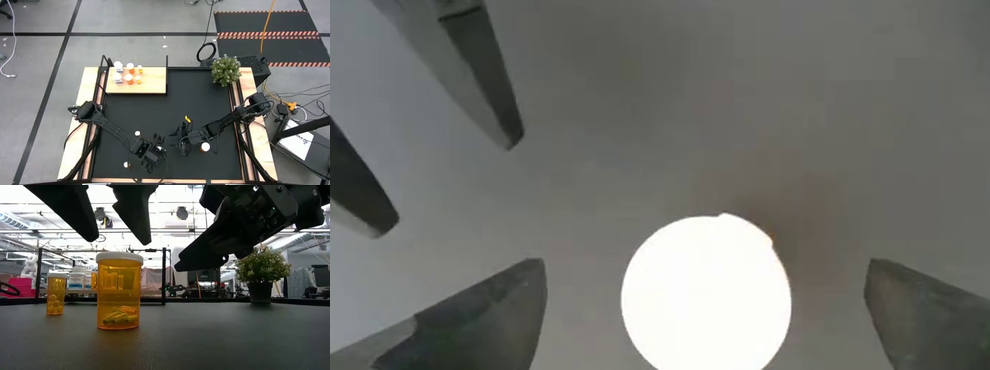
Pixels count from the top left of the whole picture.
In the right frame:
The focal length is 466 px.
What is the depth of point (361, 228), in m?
0.138
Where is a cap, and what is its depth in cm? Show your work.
Pixel: (706, 299)
Opposite edges: (622, 311), (791, 293)
Size in the image = √((791 - 622)² + (311 - 293)²) = 170 px
True size ≈ 4.7 cm
Distance from the camera = focal length · true size / size in the image = 466 · 4.7 / 170 = 12.9 cm
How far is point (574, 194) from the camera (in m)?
0.203
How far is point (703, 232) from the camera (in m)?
0.125
